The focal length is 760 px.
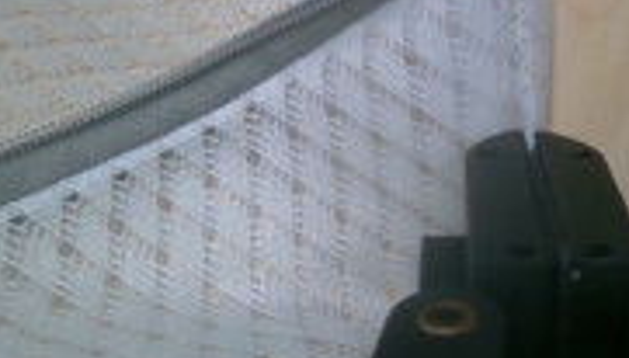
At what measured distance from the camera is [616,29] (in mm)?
125

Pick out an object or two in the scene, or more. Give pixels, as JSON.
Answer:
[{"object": "mesh", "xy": [154, 304]}, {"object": "grey zipper", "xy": [154, 106]}]

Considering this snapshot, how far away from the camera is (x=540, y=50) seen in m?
0.117

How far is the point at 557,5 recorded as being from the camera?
127 mm

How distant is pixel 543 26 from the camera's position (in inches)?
4.91

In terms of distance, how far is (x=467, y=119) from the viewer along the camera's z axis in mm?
107

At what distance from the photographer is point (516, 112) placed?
0.107m
